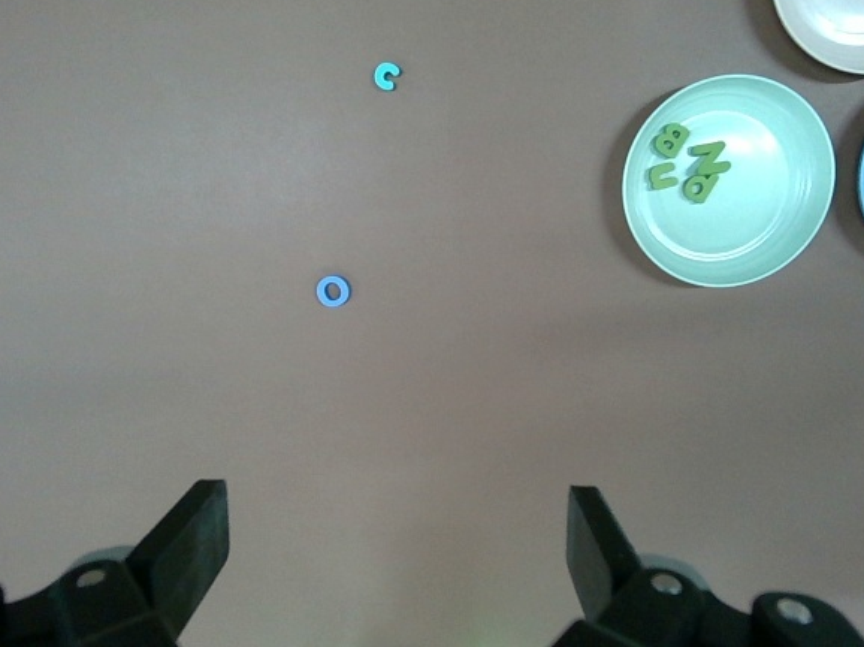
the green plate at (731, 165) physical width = 19.7 centimeters.
